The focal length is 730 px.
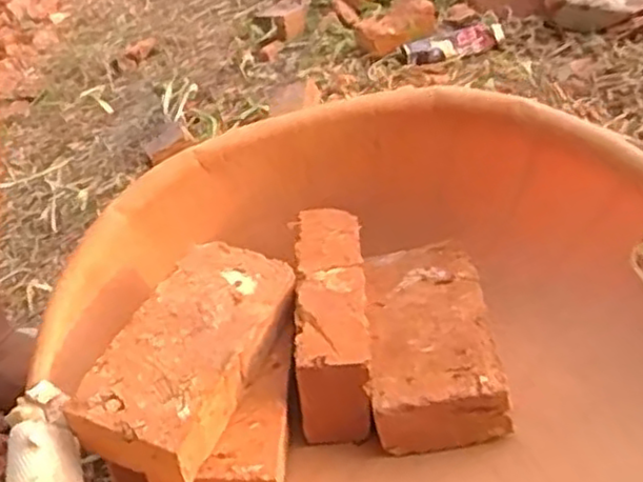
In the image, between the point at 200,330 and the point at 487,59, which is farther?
the point at 487,59

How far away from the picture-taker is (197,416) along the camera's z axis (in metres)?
0.391

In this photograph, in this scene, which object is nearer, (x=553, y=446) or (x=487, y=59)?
(x=553, y=446)

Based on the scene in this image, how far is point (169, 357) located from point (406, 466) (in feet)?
0.524

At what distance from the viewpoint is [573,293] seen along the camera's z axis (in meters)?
0.526

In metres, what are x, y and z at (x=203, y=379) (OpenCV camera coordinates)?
(-0.067, 0.079, 0.409)

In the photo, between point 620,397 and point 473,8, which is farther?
point 473,8

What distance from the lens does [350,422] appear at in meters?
0.460

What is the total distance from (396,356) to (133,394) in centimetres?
16.7

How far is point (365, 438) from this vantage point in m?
0.464

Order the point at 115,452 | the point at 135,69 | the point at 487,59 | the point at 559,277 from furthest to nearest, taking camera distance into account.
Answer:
1. the point at 135,69
2. the point at 487,59
3. the point at 559,277
4. the point at 115,452

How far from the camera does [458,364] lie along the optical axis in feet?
1.468

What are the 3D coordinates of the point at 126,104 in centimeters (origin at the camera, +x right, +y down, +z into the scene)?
(-23.8, -16.6, 87.7)

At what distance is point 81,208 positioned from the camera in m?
0.752

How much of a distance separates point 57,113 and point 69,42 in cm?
18.6

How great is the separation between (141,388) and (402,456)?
0.167 meters

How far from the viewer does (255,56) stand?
0.853 meters

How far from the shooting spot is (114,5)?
1.104 m

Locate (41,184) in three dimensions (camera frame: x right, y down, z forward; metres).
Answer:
(-0.313, -0.063, 0.795)

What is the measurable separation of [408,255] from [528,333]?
10.1 cm

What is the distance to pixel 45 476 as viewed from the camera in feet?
1.263

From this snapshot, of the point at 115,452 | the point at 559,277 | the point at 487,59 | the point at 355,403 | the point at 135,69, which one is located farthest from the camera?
the point at 135,69

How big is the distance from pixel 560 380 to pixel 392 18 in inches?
18.47
